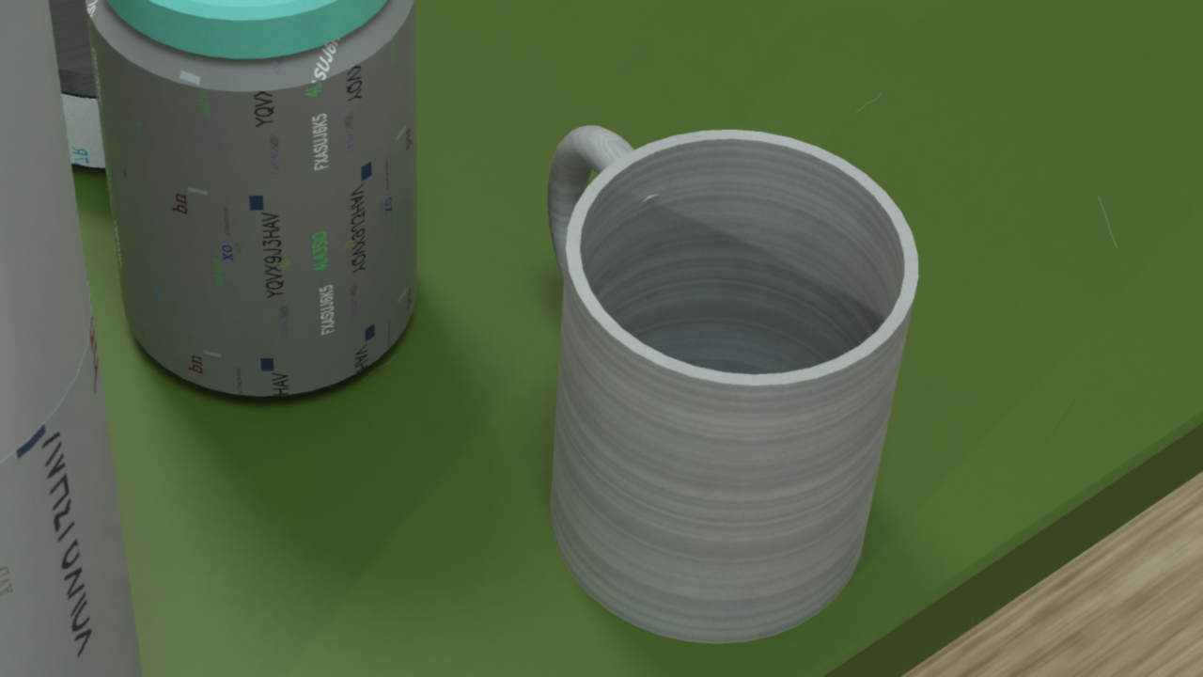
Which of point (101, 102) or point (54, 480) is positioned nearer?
point (54, 480)

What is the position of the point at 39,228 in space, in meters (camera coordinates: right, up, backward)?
(-0.090, 0.018, -0.417)

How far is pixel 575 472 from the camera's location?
59.3 centimetres

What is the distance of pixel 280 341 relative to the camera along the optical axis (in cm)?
63.0

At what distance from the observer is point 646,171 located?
1.928 feet

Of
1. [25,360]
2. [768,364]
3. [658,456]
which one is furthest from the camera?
[768,364]

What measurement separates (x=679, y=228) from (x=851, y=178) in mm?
46

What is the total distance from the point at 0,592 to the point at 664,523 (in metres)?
0.170

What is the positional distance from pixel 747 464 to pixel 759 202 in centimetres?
7.4

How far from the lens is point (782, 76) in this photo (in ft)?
2.433

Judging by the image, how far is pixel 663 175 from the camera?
592mm

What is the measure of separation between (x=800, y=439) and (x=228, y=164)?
14.3cm

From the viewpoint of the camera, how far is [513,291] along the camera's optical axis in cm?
68.0

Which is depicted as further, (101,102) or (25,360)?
(101,102)

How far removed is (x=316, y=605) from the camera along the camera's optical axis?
2.001ft

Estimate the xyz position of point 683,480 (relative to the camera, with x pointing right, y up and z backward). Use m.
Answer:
(0.018, -0.031, -0.566)

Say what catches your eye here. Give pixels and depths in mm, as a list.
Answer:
- mug (702, 451): 557 mm

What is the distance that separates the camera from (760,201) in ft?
1.978
